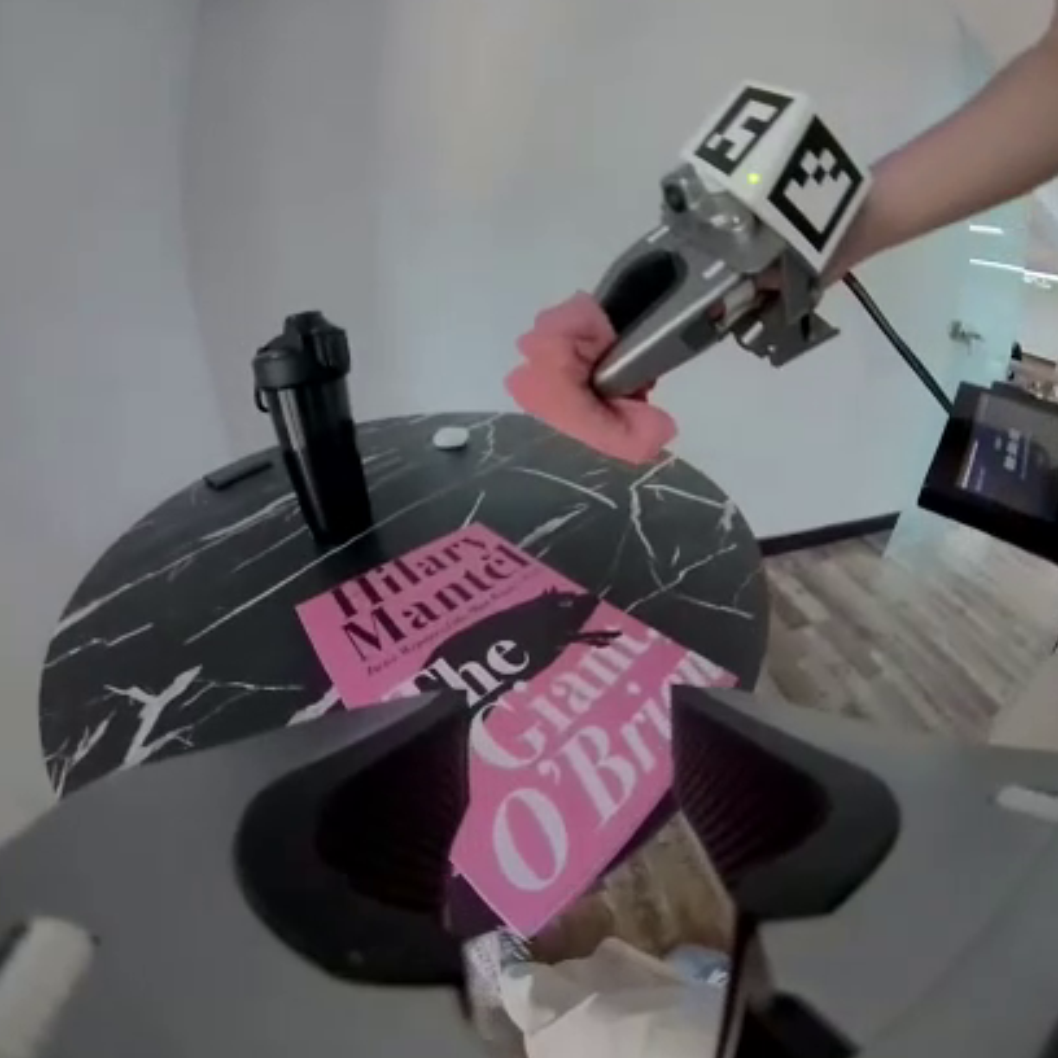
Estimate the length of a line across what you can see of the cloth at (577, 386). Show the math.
Physical span ~ 10.0 cm
Opposite edges: (536, 319), (624, 460)
Span in pixels = sqrt((624 - 536)**2 + (460 - 319)**2) = 166 px
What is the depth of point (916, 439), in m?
1.325
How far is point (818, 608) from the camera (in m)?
1.168
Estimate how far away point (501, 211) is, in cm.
78.4
